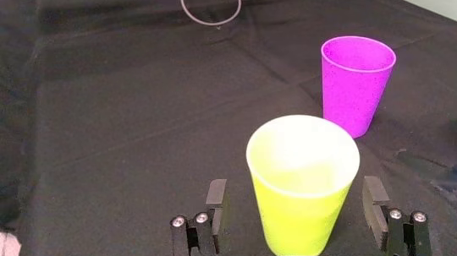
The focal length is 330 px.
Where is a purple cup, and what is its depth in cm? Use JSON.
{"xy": [360, 52], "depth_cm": 31.4}
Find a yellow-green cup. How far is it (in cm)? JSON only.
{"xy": [301, 157], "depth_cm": 21.9}
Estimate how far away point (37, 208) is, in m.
0.250
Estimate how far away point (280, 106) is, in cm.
35.4
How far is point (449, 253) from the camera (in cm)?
22.3
